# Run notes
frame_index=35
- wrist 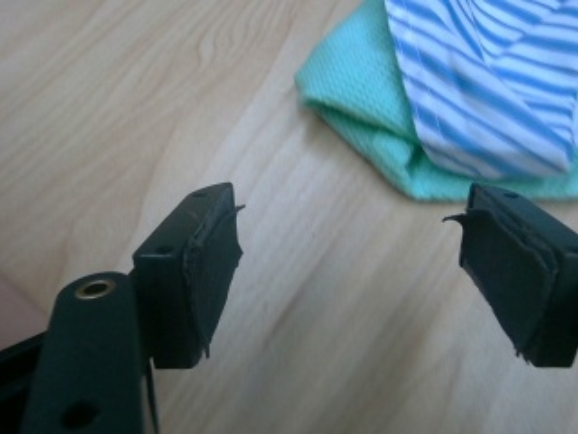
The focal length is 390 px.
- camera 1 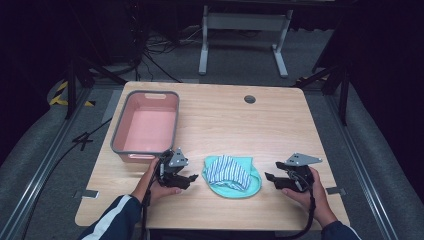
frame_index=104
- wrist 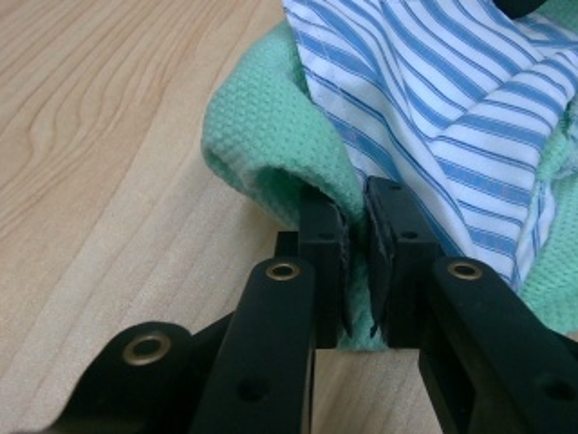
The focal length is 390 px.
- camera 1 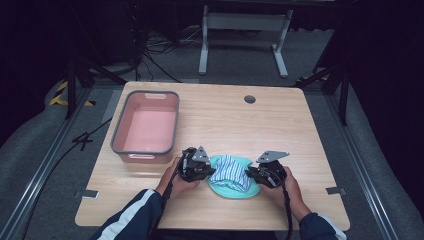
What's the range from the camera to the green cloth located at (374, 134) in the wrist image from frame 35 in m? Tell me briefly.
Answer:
Looks like 0.143m.
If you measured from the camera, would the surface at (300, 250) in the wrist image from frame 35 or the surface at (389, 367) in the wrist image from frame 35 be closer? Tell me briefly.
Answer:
Closer: the surface at (389, 367) in the wrist image from frame 35
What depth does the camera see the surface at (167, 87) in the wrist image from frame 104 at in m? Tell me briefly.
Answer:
0.147m, roughly.
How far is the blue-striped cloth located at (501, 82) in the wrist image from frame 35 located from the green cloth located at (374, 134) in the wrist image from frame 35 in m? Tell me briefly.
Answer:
Best guess: 0.047m.
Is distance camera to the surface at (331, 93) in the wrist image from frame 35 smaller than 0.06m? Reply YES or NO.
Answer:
NO
